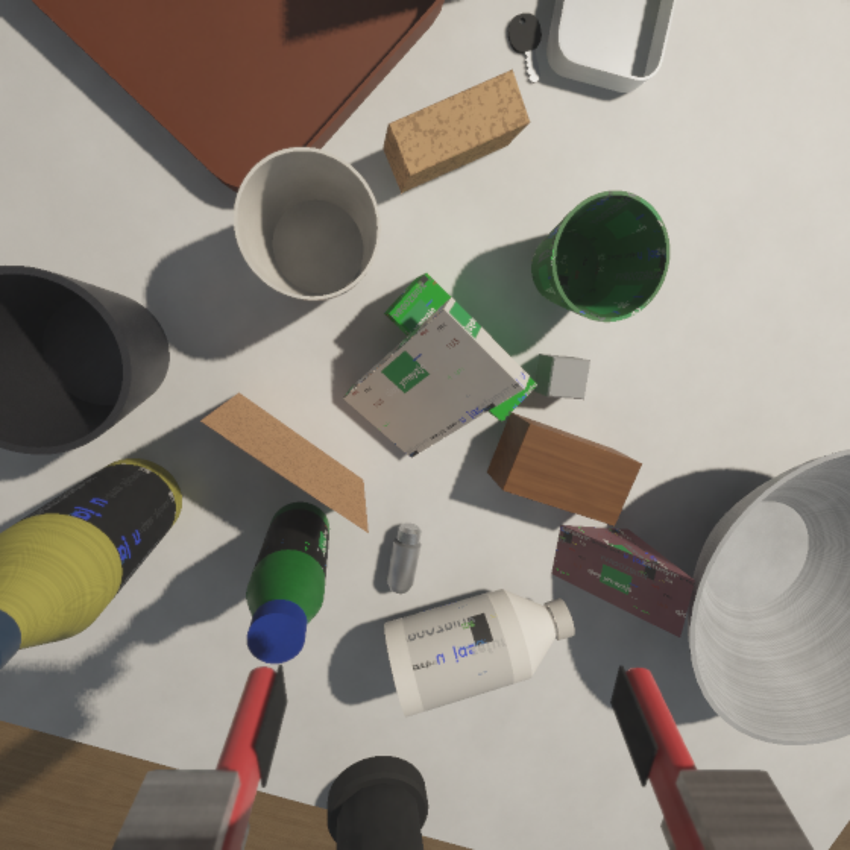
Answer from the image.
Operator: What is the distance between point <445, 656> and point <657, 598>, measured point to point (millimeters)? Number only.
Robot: 164
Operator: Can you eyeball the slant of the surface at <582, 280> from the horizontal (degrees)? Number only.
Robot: 0
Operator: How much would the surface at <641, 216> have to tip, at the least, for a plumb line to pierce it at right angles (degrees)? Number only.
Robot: 81
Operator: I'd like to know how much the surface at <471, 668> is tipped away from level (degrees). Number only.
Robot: 12
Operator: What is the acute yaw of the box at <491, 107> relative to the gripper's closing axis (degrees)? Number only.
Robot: 25
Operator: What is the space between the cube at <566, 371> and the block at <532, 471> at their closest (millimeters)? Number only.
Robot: 22
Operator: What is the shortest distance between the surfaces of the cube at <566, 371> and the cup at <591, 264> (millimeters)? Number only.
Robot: 33
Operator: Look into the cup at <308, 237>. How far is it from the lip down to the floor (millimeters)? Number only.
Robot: 92
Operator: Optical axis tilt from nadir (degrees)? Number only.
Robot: 15
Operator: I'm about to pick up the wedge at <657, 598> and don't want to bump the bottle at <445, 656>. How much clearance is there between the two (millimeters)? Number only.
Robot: 18
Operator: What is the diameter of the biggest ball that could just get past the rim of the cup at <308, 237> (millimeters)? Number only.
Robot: 71
